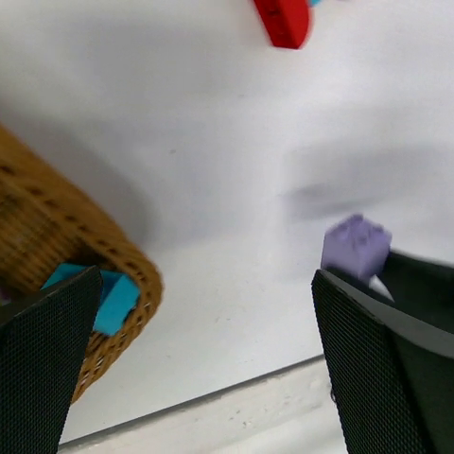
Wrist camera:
### In the camera image, with column numbers increasing rightward, does the red lego at x=282, y=18 have a larger or smaller column number than the gripper?
larger

### Which direction, right or left, in the image should the red lego at x=282, y=18 be carried to place it onto the purple lego at x=356, y=246?
right

### Camera's-eye view: which sideways move, right or left, would carry the gripper clear of the purple lego at x=356, y=246?
left

### With pixel rows counted downward from the top edge, which has the larger row number, the red lego at x=282, y=18 or the purple lego at x=356, y=246?
the purple lego

